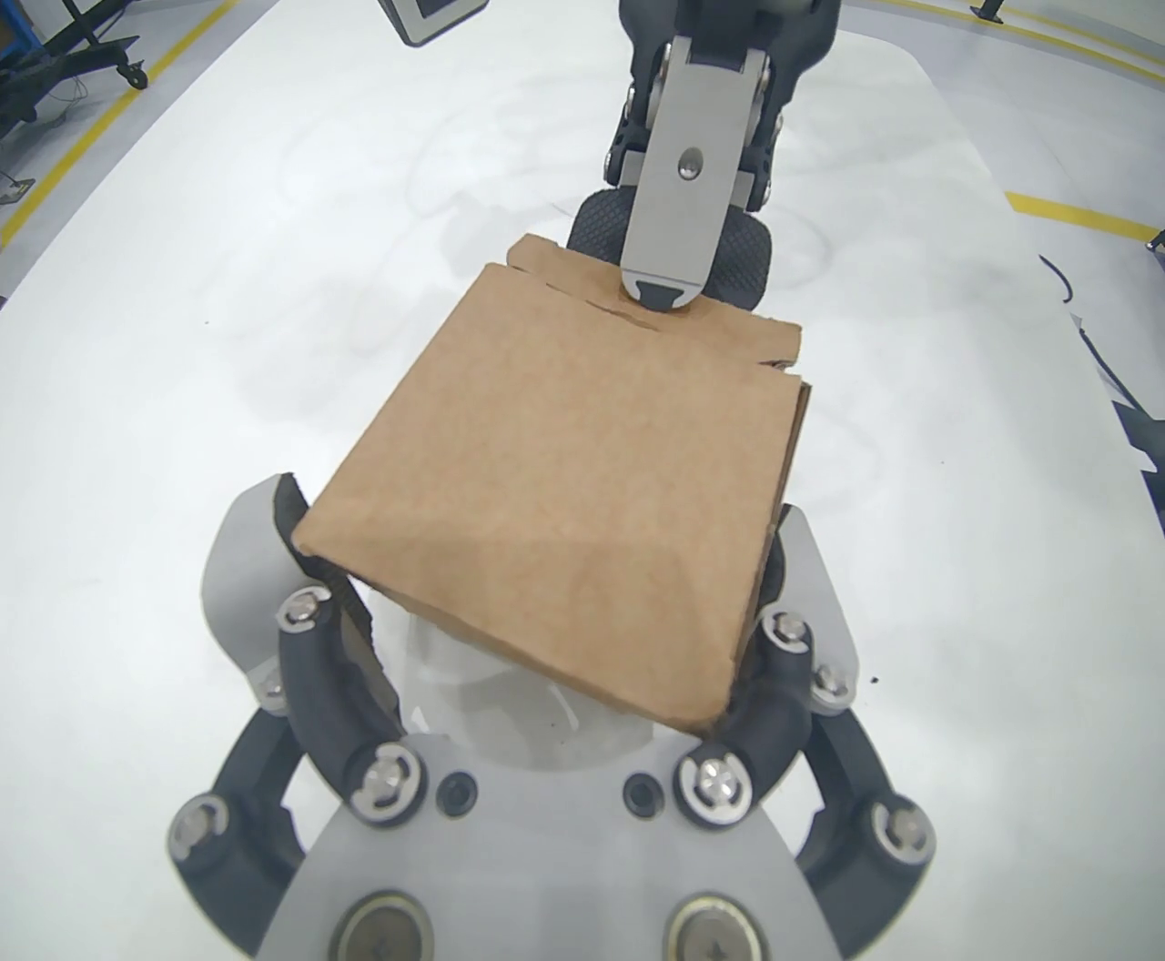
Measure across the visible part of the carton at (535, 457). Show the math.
Actual span ~ 8.8 cm
Opposite edges: (383, 405), (771, 538)
Apparent span = sqrt((771 - 383)**2 + (538 - 405)**2) = 410 px
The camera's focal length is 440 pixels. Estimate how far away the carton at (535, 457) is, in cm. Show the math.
Depth = focal length * actual span / apparent span = 440 * 8.8 / 410 = 9.4 cm
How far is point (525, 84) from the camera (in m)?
0.292
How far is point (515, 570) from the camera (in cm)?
8.4
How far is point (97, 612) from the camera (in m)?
0.145
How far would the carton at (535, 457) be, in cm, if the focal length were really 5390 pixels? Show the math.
Depth = focal length * actual span / apparent span = 5390 * 8.8 / 410 = 115.7 cm
